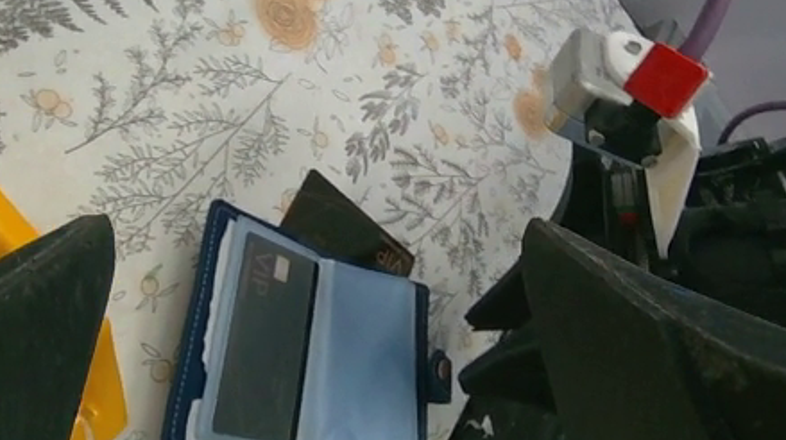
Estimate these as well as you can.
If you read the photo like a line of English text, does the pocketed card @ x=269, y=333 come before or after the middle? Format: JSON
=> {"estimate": "before"}
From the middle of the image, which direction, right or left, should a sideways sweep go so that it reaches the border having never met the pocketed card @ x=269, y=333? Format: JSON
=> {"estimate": "right"}
